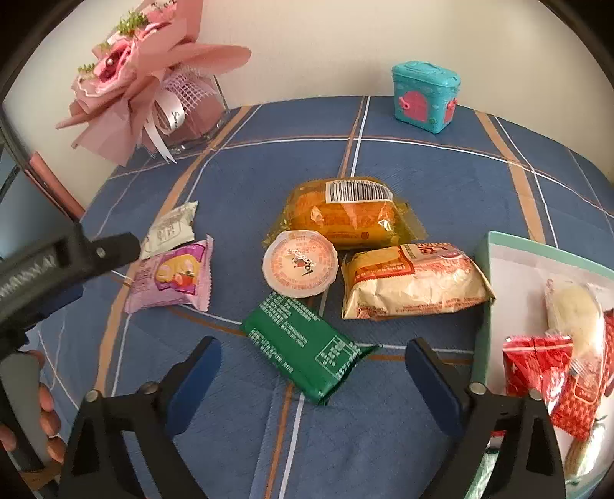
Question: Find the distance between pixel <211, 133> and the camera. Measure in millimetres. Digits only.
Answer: 332

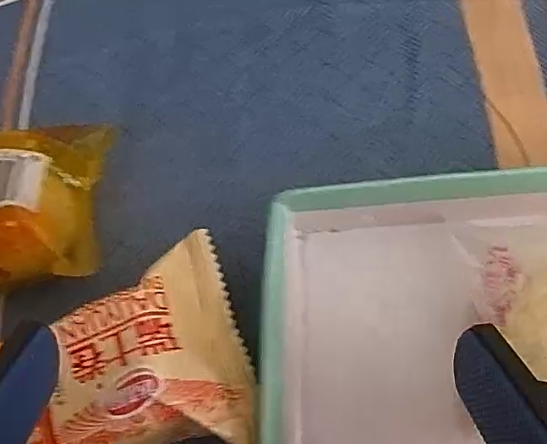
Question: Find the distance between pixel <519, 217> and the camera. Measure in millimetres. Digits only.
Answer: 154

